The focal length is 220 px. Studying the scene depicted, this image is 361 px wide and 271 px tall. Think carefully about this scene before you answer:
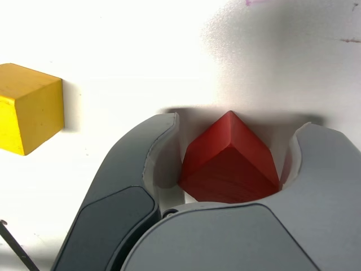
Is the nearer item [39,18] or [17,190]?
[39,18]

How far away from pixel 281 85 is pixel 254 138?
34 mm

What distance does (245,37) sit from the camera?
4.53 inches

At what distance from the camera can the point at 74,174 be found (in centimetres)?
19.7

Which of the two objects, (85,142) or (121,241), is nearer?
(121,241)

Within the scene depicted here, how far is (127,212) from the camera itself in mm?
68

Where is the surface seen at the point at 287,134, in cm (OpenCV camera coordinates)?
(6.8, -0.1, 13.7)

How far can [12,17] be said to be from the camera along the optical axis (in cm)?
13.6

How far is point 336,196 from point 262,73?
0.262 ft

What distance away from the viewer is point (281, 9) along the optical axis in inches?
4.16

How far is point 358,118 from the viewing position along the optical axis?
12.4 centimetres

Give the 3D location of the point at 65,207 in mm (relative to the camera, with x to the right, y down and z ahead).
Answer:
(-116, 74, 225)

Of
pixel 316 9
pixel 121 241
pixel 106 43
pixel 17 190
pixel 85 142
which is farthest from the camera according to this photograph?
pixel 17 190

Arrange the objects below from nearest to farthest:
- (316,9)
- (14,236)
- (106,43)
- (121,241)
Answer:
(121,241) → (316,9) → (106,43) → (14,236)

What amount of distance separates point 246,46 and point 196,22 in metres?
0.03

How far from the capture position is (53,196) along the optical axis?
220 mm

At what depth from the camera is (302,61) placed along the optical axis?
11.5 cm

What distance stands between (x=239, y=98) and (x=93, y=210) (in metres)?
0.10

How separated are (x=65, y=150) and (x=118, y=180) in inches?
5.05

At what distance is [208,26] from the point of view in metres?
0.12

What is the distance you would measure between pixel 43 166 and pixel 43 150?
19mm

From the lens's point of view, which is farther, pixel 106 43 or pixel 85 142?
pixel 85 142

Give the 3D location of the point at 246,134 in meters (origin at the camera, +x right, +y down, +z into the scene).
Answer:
(0.039, -0.001, 0.126)
